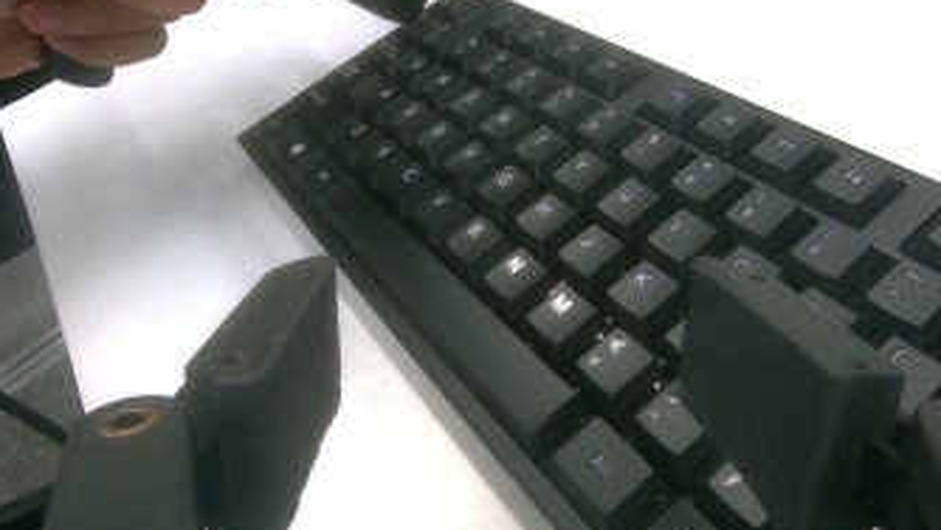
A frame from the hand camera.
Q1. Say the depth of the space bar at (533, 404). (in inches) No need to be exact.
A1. The camera is 6 in from the space bar at (533, 404).

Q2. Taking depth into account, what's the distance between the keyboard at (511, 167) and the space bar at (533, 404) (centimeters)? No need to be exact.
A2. About 8 cm, straight-line.

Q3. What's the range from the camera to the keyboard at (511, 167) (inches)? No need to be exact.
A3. The keyboard at (511, 167) sits about 8 in away.

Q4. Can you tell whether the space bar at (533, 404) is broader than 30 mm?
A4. No.

